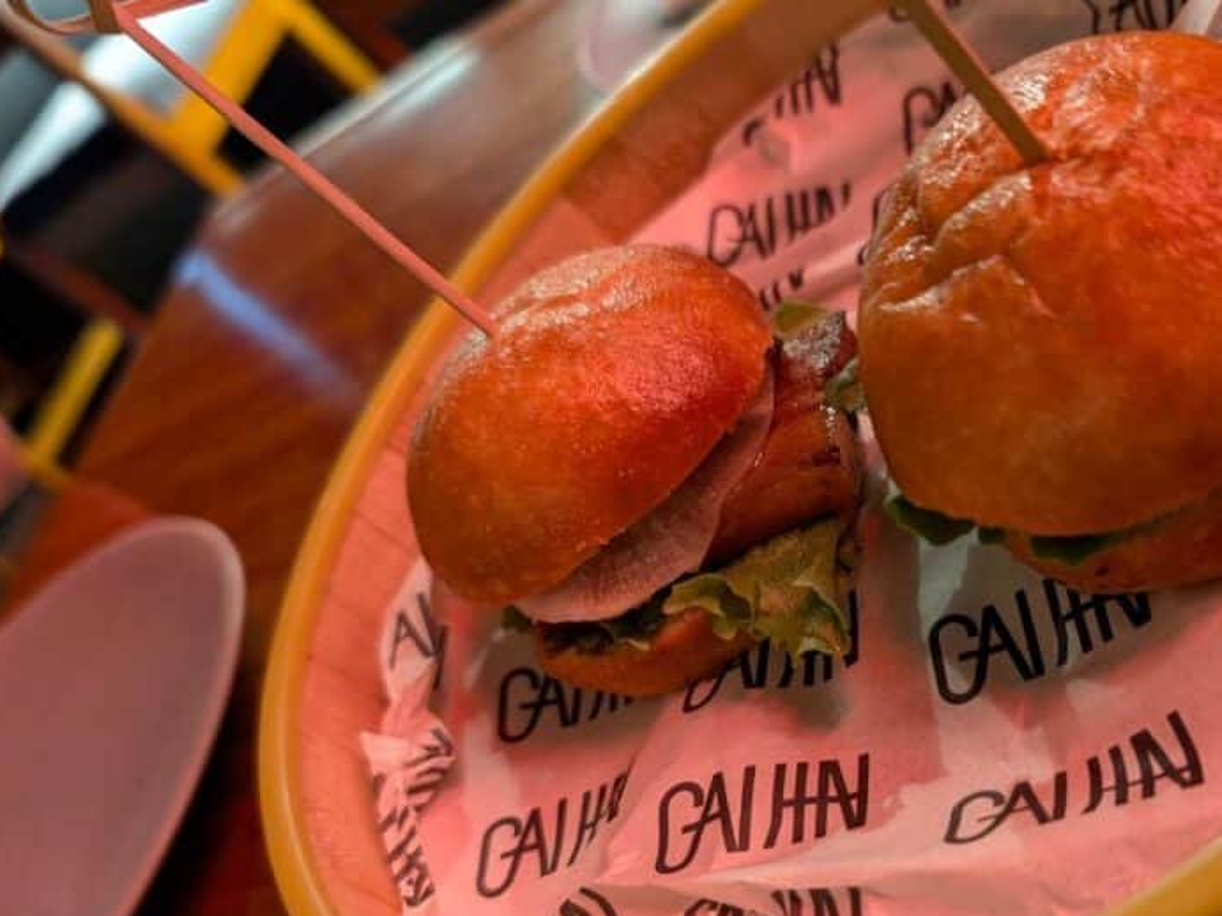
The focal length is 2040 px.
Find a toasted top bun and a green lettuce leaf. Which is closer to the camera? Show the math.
Toasted top bun: at (1113, 287), depth ≈ 27.1 cm
Green lettuce leaf: at (994, 534), depth ≈ 30.8 cm
Comparison: 27.1 < 30.8
Closer to the camera: toasted top bun
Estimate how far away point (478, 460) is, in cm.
34.1
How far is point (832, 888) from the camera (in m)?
0.298
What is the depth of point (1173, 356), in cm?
26.9
